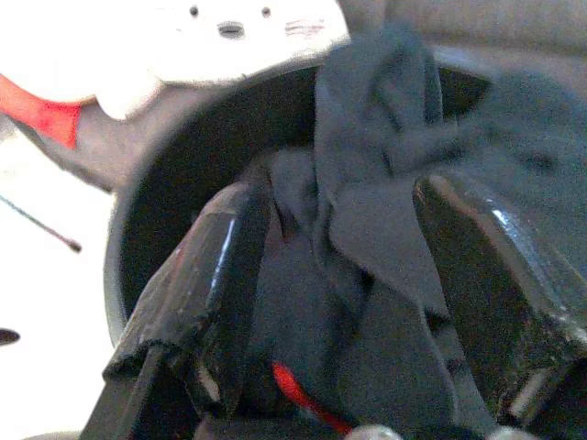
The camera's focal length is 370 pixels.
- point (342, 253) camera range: 18 cm.
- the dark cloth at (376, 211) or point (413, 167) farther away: Point (413, 167).
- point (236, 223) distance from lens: 7 cm.
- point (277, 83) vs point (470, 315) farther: Point (277, 83).
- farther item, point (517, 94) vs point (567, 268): Point (517, 94).
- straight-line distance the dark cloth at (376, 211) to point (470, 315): 10 cm.
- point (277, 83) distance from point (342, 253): 18 cm.
